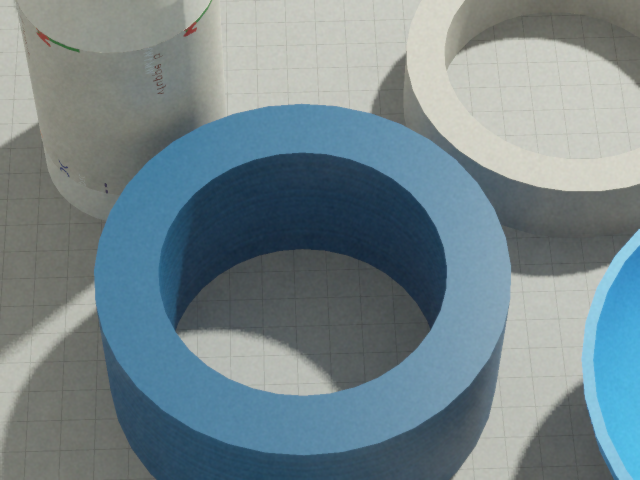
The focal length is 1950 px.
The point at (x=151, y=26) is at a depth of 50.7 centimeters.
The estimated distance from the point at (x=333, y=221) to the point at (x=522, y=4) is 11.0 centimeters.
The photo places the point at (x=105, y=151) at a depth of 54.9 centimeters.
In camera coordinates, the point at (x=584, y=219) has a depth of 56.8 centimeters.
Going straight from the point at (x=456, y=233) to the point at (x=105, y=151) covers 10.4 centimeters.
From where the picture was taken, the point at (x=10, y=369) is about 55.0 centimeters away.
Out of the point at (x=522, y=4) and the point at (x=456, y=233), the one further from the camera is the point at (x=522, y=4).
